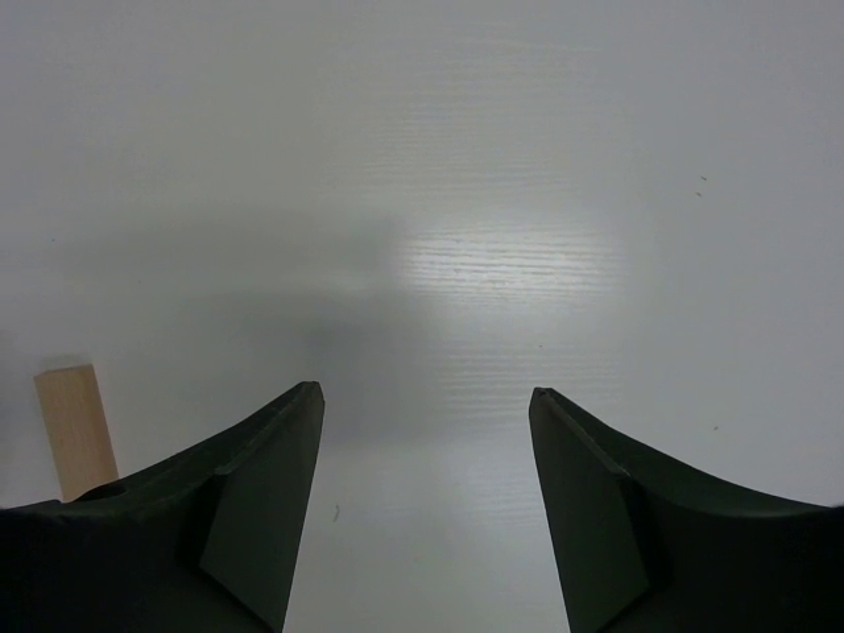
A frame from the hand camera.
How far do I shift left or right to line up with the wood block? Measure in inches.
Answer: 8.0 left
Is the wood block beyond where the jaws end up after a 2 in advance along their pointing direction? Return a boolean.
Answer: true
